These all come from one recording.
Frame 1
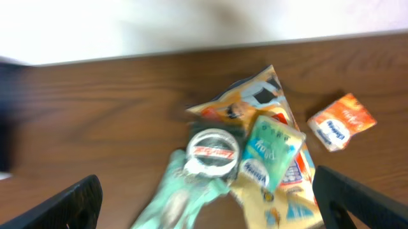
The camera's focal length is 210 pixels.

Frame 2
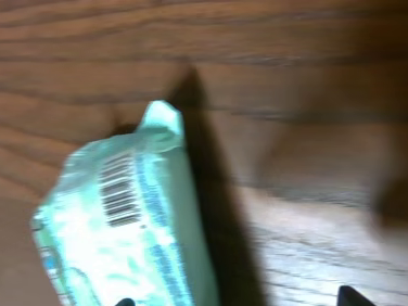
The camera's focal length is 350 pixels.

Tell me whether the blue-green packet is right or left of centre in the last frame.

Left.

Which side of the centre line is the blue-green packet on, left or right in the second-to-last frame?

Right.

